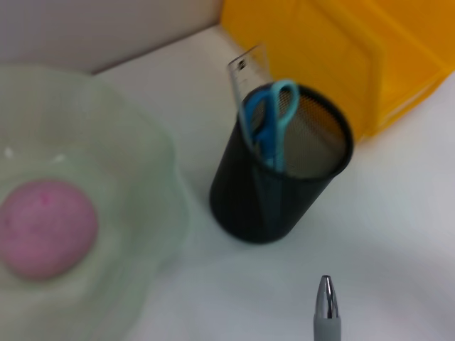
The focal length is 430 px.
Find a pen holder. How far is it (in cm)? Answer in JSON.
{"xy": [277, 185], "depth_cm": 28.4}
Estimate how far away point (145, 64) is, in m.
0.433
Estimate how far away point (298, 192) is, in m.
0.289
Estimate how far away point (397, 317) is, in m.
0.346
